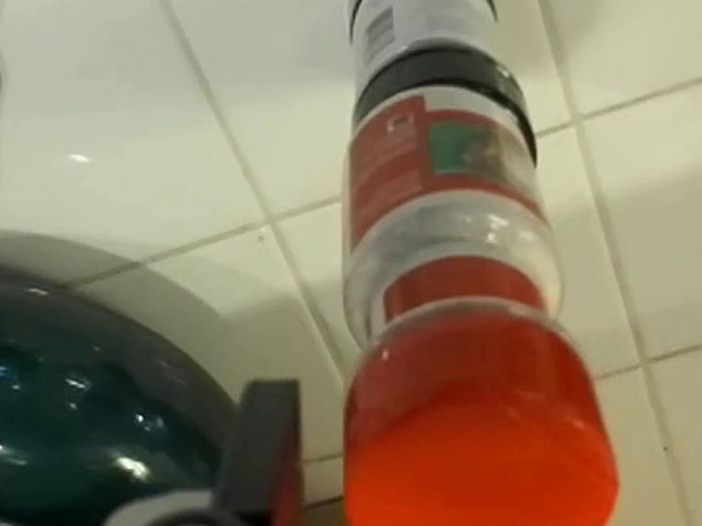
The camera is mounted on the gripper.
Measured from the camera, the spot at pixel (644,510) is 489 millimeters away.
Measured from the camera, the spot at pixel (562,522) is 188 millimeters away.
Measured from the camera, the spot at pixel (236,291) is 423 millimeters away.
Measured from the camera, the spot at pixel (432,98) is 261 millimeters away.
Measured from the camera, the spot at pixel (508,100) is 271 millimeters away.
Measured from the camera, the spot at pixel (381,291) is 212 millimeters away.
